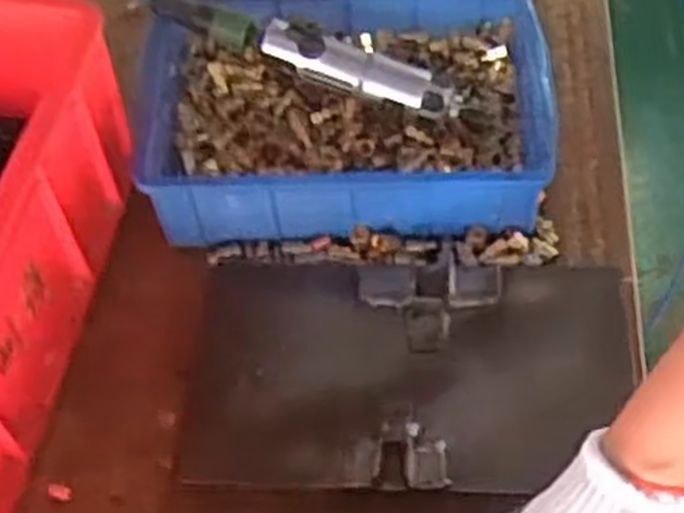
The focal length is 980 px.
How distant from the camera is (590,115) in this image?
815 mm

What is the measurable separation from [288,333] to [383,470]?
134 millimetres

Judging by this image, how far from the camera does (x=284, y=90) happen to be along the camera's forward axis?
2.627ft

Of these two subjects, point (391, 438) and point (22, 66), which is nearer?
point (391, 438)

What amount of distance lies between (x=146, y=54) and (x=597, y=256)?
403 millimetres

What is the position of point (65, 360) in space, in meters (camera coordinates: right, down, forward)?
(-0.185, 0.071, 0.699)

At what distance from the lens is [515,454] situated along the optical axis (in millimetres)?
634

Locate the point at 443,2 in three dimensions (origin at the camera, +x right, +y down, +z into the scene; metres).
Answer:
(0.083, -0.205, 0.799)

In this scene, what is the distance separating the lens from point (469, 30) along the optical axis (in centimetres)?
81.0

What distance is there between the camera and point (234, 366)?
697 mm

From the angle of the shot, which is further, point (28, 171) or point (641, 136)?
point (641, 136)

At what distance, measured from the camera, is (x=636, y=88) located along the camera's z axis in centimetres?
180.5

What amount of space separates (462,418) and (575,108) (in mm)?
316

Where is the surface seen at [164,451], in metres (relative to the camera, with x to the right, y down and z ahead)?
(-0.115, 0.130, 0.667)

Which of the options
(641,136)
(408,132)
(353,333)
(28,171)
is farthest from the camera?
(641,136)

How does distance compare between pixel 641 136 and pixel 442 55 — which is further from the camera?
pixel 641 136

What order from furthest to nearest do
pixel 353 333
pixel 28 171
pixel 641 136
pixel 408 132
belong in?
pixel 641 136 > pixel 408 132 > pixel 353 333 > pixel 28 171

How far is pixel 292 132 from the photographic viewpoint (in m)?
0.803

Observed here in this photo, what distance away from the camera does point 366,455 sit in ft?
2.077

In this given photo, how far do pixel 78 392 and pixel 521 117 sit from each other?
38.5 centimetres

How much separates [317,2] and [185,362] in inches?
11.82

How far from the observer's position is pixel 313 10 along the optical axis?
0.796 meters

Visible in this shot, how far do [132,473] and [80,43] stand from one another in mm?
292
